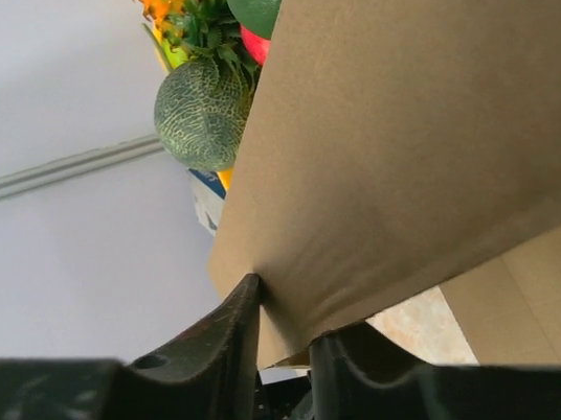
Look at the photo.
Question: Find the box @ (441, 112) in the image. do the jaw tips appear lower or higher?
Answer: lower

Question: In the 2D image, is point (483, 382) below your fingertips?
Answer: yes

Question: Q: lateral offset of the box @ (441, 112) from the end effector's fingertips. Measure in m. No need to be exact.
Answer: right by 0.03 meters

